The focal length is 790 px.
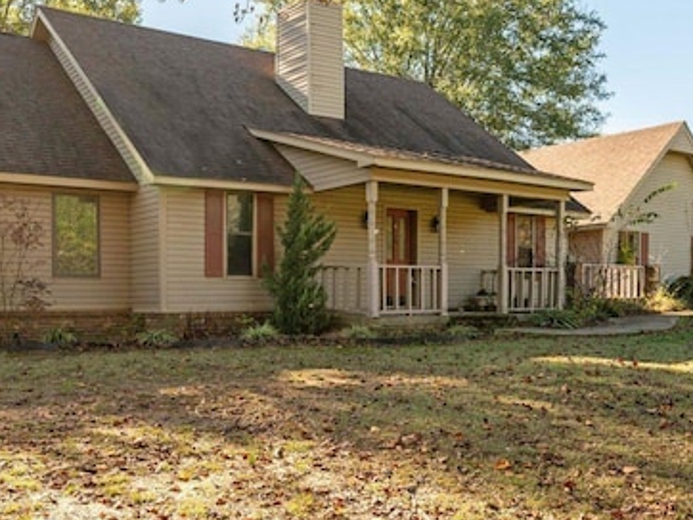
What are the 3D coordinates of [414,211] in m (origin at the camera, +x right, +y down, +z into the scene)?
(1.51, -1.12, 18.00)

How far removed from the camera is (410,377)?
29.1 ft

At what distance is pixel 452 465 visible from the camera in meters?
5.22

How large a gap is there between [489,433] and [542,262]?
16067mm

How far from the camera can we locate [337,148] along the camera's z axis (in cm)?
1411

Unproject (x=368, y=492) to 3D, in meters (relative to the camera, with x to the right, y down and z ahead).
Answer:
(0.12, 1.34, 4.65)

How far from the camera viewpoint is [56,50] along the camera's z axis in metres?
16.4

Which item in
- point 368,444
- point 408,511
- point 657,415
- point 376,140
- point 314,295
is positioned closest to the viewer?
point 408,511

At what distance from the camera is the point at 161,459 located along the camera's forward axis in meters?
5.21

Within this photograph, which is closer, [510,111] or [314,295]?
[314,295]

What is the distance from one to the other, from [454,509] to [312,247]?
31.1 ft

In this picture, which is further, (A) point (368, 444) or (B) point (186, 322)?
(B) point (186, 322)

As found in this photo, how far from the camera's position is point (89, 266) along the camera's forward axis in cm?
1397

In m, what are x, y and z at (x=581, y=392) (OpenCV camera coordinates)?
(2.26, 1.28, 7.95)

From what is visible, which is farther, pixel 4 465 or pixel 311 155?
pixel 311 155

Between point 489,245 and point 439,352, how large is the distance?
831 cm

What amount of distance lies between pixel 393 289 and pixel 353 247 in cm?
124

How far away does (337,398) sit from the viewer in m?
7.41

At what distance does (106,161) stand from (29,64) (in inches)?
141

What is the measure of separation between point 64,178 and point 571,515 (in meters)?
11.0

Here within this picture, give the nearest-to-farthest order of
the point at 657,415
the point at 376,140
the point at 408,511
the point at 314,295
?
the point at 408,511
the point at 657,415
the point at 314,295
the point at 376,140

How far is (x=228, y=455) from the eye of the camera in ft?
17.5

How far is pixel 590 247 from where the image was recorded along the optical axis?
82.7 feet
